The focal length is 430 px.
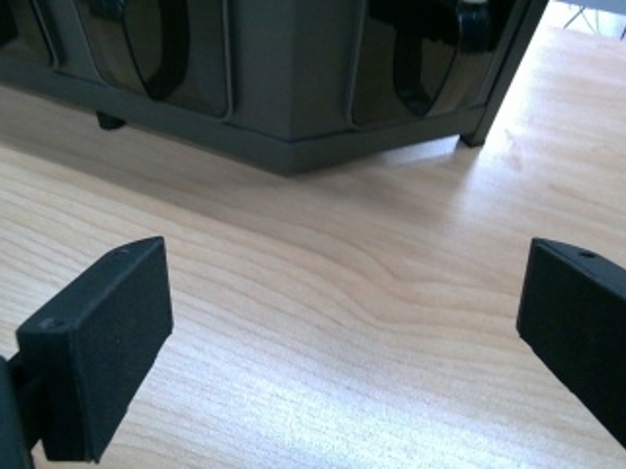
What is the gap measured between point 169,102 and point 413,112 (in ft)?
0.40

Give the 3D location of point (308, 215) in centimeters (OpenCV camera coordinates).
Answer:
(-0.3, -0.9, 21.3)

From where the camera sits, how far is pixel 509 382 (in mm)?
163

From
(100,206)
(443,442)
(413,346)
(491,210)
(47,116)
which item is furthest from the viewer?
(47,116)

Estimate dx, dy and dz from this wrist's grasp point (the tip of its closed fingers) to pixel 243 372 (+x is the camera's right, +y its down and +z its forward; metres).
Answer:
(-0.033, 0.044, 0.044)

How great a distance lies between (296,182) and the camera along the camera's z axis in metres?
0.23

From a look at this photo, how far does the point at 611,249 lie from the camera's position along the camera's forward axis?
0.707ft

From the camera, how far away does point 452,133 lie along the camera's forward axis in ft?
0.81

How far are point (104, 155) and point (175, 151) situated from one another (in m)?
0.04

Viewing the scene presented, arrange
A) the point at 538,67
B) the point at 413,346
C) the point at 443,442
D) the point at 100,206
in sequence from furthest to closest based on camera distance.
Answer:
the point at 538,67, the point at 100,206, the point at 413,346, the point at 443,442

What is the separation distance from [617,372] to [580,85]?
1.108 feet

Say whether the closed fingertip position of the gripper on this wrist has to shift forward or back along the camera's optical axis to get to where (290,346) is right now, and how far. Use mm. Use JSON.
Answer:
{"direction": "forward", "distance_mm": 52}

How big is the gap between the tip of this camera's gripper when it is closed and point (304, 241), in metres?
0.09

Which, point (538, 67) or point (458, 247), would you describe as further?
point (538, 67)

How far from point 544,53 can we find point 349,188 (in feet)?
0.87

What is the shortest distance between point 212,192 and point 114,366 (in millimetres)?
154

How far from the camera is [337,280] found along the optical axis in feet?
0.62

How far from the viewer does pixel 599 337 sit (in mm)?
75

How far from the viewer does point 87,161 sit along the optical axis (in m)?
0.23

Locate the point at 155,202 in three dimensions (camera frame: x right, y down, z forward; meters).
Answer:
(-0.078, -0.016, 0.210)

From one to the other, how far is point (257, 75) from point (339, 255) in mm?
88

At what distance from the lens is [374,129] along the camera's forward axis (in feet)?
0.72

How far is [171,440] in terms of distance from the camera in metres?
0.14

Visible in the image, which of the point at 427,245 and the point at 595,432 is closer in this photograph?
the point at 595,432

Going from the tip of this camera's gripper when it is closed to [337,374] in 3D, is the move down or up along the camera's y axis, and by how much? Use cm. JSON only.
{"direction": "down", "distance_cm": 4.5}

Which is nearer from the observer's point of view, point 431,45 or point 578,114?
point 431,45

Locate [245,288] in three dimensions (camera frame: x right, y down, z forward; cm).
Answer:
(-2.9, 2.3, 18.1)
